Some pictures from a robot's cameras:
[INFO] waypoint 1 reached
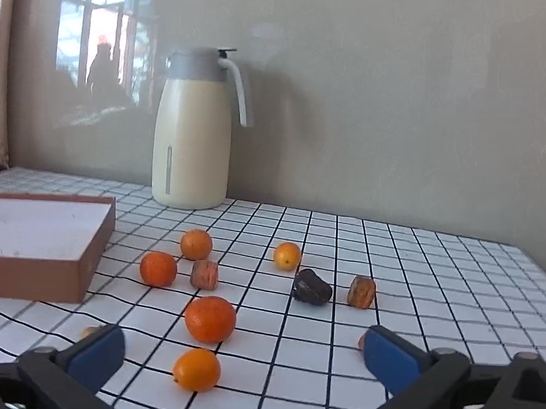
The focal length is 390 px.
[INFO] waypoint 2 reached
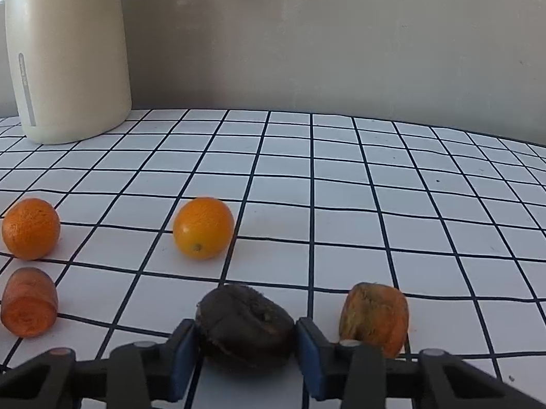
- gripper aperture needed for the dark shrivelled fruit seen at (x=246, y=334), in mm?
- Around 39 mm.
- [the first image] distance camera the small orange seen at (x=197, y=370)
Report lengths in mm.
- Around 258 mm.
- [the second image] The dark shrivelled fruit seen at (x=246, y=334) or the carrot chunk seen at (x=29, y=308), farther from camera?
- The carrot chunk.
